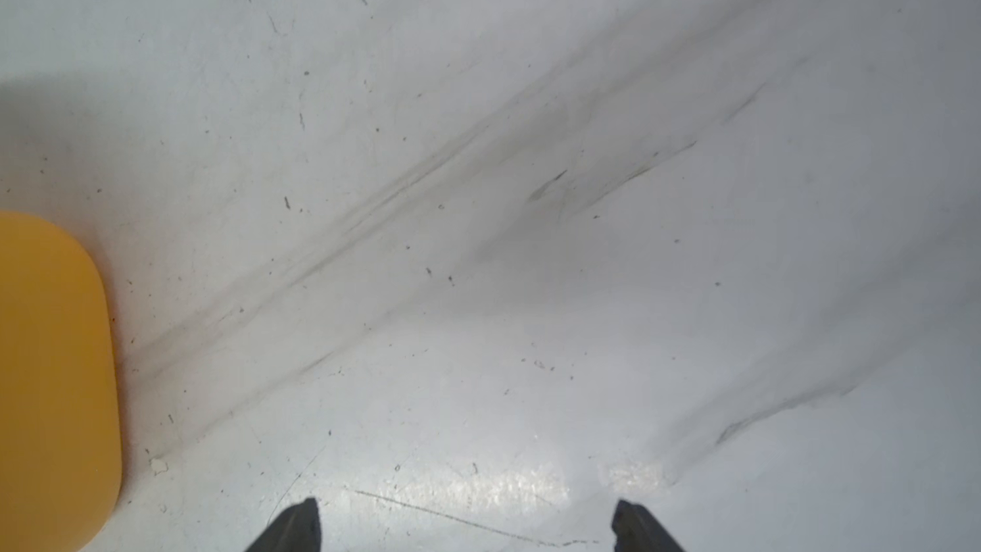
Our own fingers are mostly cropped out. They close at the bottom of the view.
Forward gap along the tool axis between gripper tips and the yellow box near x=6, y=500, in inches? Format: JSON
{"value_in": 1.4}

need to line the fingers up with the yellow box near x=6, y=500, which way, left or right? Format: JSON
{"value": "left"}

